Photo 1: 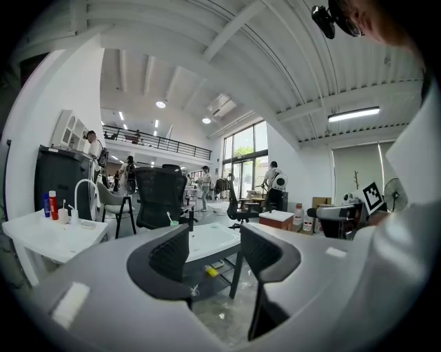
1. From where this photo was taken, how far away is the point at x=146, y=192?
Close to 88 cm.
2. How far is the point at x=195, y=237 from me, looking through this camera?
72 cm.
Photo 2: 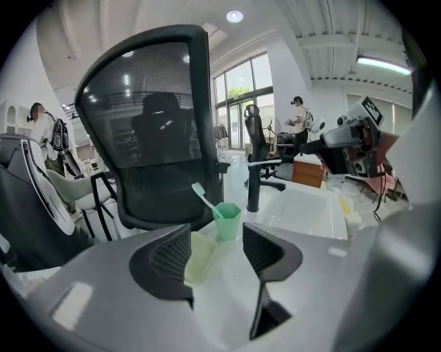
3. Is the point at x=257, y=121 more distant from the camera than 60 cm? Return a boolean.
True
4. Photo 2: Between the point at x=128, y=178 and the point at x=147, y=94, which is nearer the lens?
Looks like the point at x=147, y=94.
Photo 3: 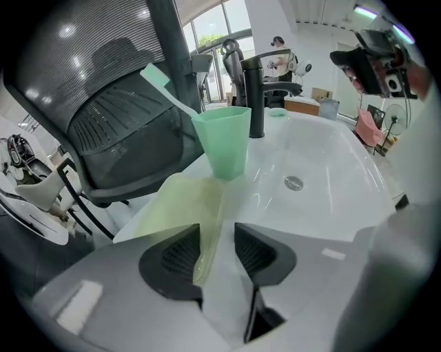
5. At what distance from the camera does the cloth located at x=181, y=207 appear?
14 cm or so.
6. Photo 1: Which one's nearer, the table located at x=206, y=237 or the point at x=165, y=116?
The table located at x=206, y=237 is in front.
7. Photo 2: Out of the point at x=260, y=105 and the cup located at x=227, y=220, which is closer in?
Closer: the cup located at x=227, y=220
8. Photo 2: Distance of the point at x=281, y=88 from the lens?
I'd say 268 cm.
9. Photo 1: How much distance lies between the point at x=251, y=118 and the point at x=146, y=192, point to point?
I'd say 592 cm.
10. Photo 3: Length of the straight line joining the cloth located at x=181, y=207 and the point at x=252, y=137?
Around 22 cm, point to point.
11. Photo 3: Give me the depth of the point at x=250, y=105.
Maybe 19 cm.
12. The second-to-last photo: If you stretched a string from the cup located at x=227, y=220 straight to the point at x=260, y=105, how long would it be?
About 498 cm.
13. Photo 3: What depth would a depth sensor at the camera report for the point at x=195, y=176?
17 cm or so.
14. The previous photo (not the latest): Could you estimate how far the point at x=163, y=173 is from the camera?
Maybe 33 cm.
